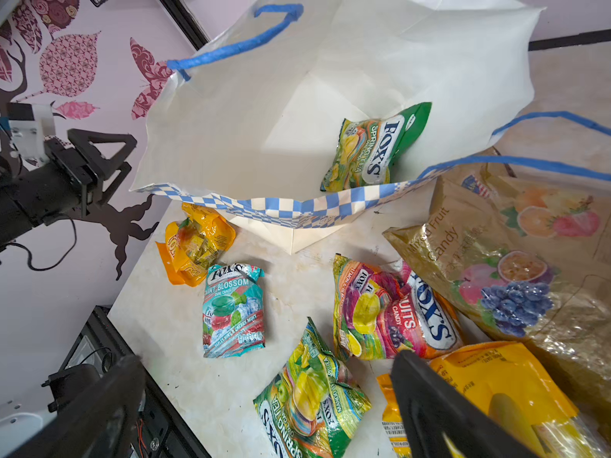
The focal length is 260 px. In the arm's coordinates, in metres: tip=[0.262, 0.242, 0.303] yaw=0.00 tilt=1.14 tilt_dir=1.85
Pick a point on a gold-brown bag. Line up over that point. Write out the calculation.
Gold-brown bag: pixel (531, 271)
Where the gripper would land: (380, 388)
Offset right in the picture ≈ 0.147 m
Offset up in the picture ≈ 0.077 m
Picture right, in the arm's axes = (cos(yaw), sin(yaw)) = (cos(0.00), sin(0.00)) = (1.000, 0.000)
Picture up, in the arm's axes = (-sin(yaw), cos(yaw)) = (0.000, 1.000)
Move = offset right × picture right + offset up × picture up = 0.147 × (1.000, 0.000) + 0.077 × (0.000, 1.000) = (0.147, 0.077) m
Target = tip + move = (0.262, 0.242) + (0.147, 0.077) = (0.409, 0.319) m
Length of the move = √(0.147² + 0.077²) = 0.166 m
Lined up already (within 0.02 m)? 0.166 ≥ 0.02, so no
